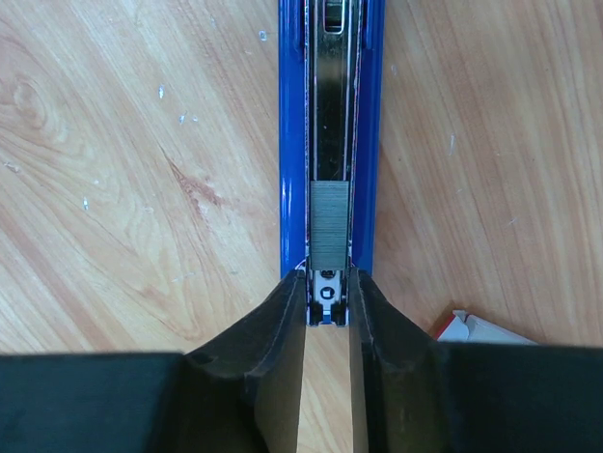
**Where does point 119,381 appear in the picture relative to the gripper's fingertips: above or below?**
Below

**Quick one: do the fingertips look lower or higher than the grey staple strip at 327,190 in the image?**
Lower

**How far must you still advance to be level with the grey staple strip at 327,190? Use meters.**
0.009 m

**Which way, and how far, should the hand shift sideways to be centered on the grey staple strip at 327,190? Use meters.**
Right by 0.007 m

